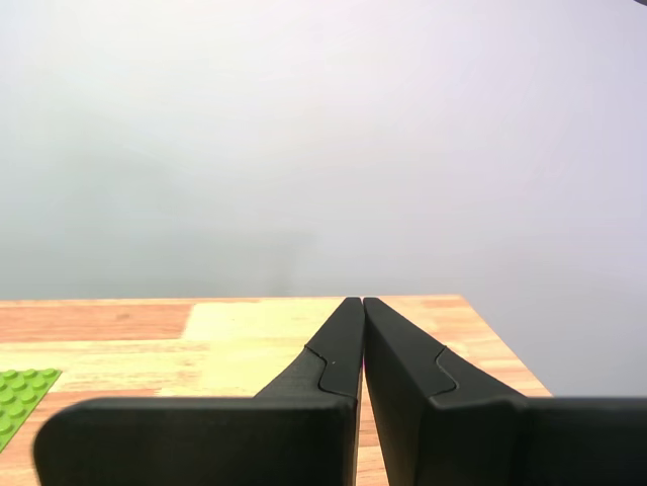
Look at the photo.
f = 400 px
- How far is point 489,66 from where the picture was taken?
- ~96.0 cm
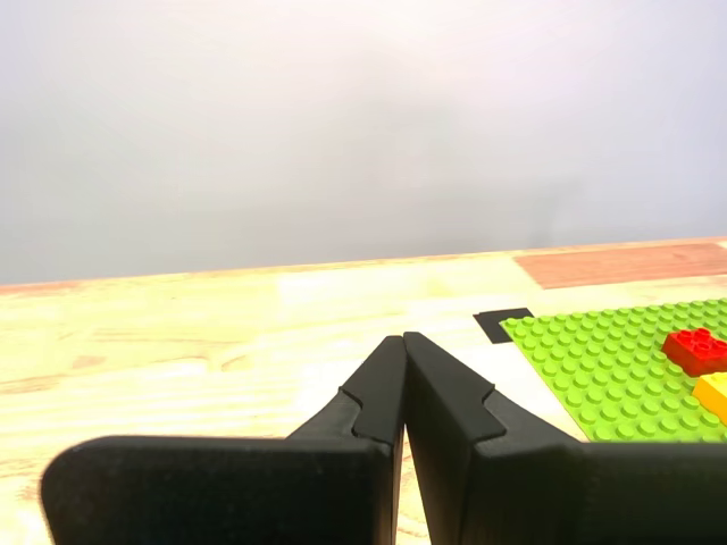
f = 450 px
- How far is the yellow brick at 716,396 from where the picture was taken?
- ~29.9 cm
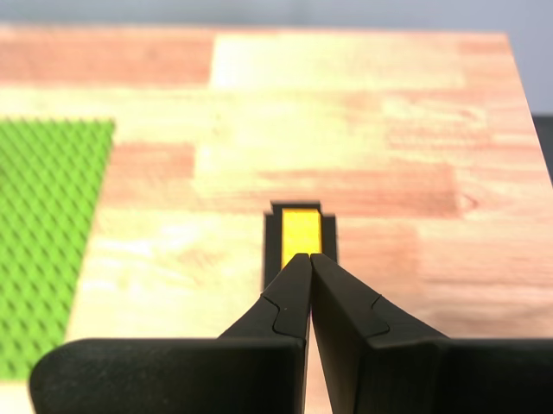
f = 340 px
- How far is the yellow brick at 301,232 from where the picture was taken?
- ~32.9 cm
